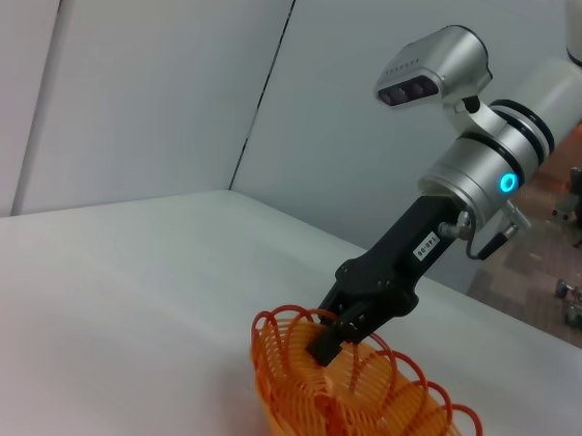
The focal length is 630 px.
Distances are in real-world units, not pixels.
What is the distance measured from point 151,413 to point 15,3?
0.999 feet

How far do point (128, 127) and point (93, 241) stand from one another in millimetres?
138

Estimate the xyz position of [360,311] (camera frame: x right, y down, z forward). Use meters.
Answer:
(0.042, 0.057, 0.387)

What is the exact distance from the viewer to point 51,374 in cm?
34.9

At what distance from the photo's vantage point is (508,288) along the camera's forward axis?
311.4 centimetres

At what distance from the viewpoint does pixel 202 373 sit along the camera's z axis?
406 mm

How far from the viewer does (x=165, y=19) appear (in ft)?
2.015

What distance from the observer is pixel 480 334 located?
67.4 centimetres

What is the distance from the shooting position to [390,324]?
60.7 cm

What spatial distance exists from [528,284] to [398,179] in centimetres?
271.0

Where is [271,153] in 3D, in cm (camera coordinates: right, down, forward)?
(-2.8, -9.3, 90.0)

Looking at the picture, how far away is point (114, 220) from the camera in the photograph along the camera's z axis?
2.011 ft

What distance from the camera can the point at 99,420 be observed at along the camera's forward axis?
327 millimetres

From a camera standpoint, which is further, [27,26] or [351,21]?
[351,21]

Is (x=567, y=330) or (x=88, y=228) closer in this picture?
(x=88, y=228)

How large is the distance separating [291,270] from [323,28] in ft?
1.227

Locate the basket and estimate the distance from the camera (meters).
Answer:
(361, 400), 0.381 meters

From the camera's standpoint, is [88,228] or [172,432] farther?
[88,228]
